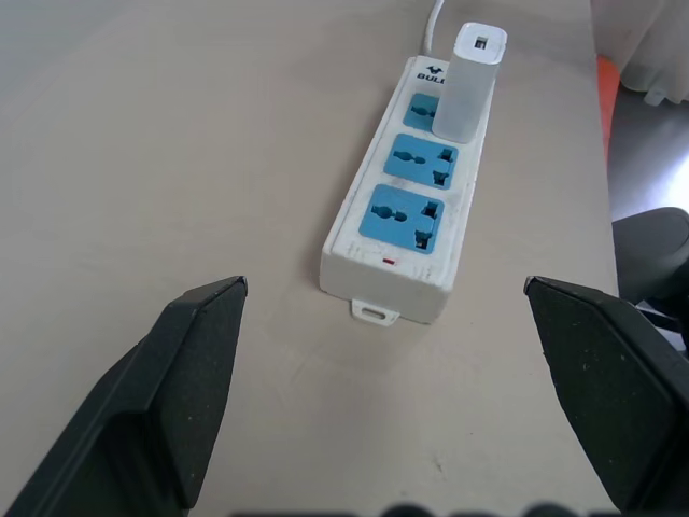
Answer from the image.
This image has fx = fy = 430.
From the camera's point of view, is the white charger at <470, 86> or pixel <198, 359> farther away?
It's the white charger at <470, 86>.

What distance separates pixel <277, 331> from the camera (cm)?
It's roughly 19.8 centimeters from the lens.

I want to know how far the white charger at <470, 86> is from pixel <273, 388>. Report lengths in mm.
Estimated: 167 millimeters.

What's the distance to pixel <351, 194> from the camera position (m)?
Somewhere near 0.204 meters.

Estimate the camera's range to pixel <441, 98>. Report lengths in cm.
21.3 centimeters from the camera.

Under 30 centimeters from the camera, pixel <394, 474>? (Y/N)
Y

